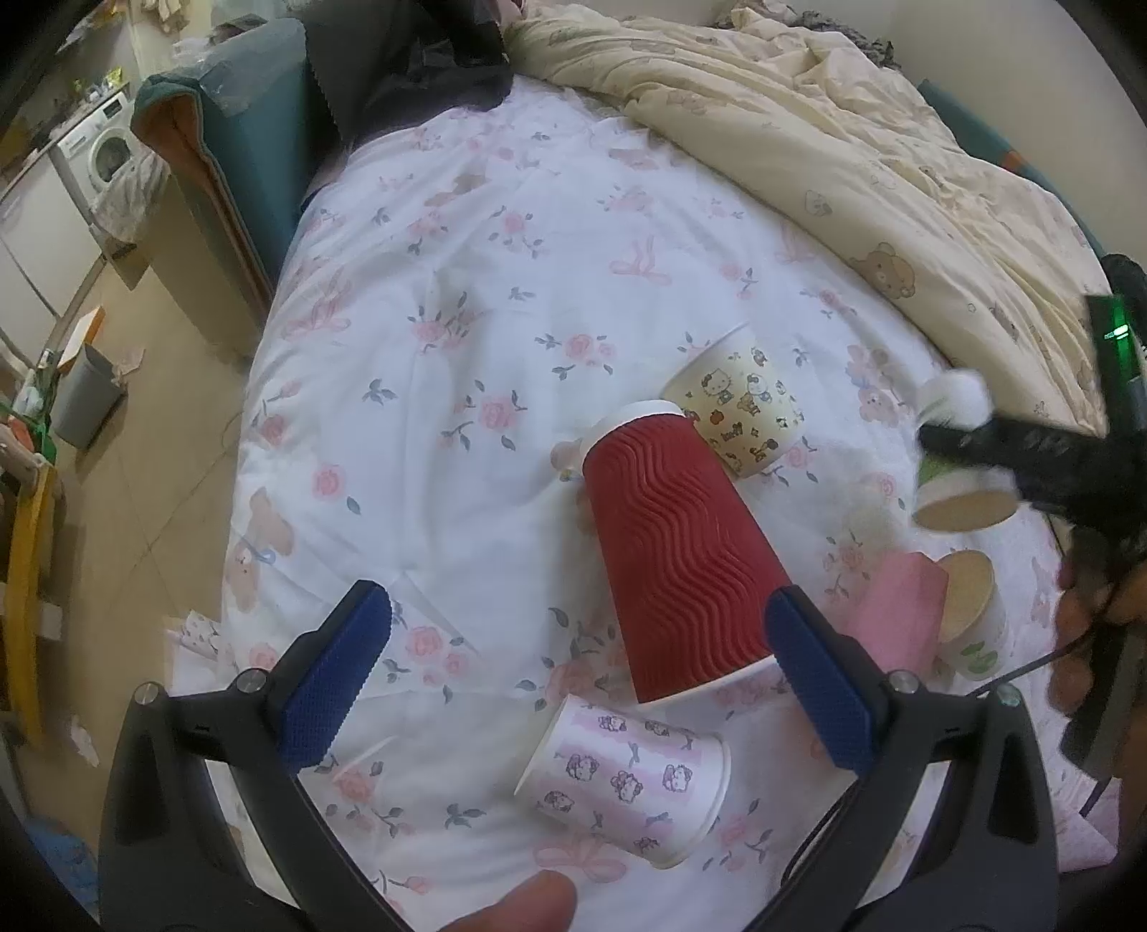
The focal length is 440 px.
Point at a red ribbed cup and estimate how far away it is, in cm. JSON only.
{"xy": [695, 571], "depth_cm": 15.8}
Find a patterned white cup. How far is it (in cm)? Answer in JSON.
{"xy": [631, 781], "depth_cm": 12.9}
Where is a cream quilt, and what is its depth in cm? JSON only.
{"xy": [830, 137], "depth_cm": 34.2}
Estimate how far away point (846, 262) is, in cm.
35.2
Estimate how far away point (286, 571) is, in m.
0.184
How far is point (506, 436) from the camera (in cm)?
24.6
